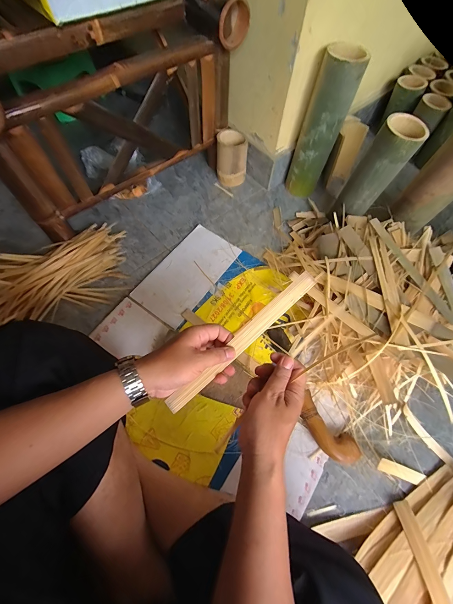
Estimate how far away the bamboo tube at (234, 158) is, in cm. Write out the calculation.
Edge pixels: (231, 129), (231, 188)
Real size ≈ 17.4 cm
Size in pixels = 188 - 129 = 59 px
Focal length ≈ 270 px
Depth = focal length * real size / size in pixels = 270 * 17.4 / 59 = 79.6 cm
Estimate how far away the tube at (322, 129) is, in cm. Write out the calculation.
Edge pixels: (351, 43), (299, 197)
Real size ≈ 41.8 cm
Size in pixels = sqrt((351 - 299)^2 + (197 - 43)^2) = 163 px
Depth = focal length * real size / size in pixels = 270 * 41.8 / 163 = 69.2 cm
